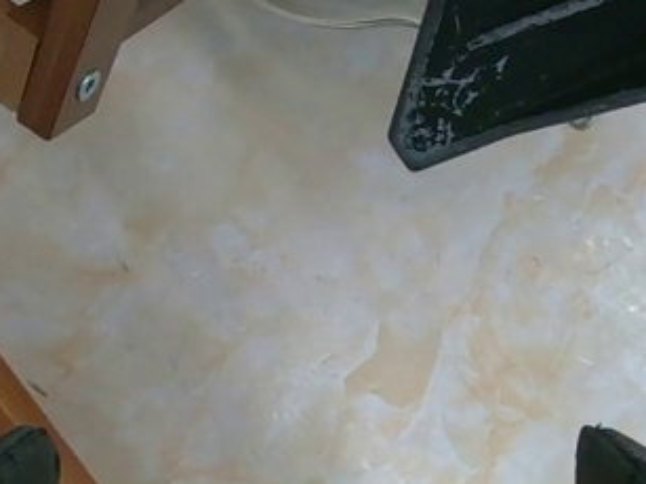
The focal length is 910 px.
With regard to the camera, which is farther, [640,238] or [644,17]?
[640,238]

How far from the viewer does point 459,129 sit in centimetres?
21.6

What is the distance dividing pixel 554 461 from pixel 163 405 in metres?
0.152

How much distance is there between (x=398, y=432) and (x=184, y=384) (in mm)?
84

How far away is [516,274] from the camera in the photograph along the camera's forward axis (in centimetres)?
35.7

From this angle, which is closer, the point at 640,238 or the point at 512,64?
the point at 512,64

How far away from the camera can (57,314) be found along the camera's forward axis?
340 millimetres

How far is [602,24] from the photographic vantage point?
19.2 cm

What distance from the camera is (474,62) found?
0.674ft

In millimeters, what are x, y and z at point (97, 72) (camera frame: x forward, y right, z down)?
(191, -46, -34)

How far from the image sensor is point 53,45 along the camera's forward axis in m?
0.181

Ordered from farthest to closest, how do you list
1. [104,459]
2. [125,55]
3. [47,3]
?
[125,55] → [104,459] → [47,3]

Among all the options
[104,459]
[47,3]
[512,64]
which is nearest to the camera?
[47,3]

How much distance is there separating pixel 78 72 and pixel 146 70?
0.175m

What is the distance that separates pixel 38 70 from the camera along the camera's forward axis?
18.4 centimetres

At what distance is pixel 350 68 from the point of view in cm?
36.3

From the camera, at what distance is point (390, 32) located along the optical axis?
36.7 cm

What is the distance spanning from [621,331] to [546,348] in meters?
0.031

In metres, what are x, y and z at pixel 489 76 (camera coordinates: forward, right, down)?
(0.206, 0.037, -0.036)

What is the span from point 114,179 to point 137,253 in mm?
29

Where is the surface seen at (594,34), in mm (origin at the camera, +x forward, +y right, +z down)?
(194, 56, -43)

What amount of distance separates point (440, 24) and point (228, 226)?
165 millimetres

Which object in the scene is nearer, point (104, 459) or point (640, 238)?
point (104, 459)
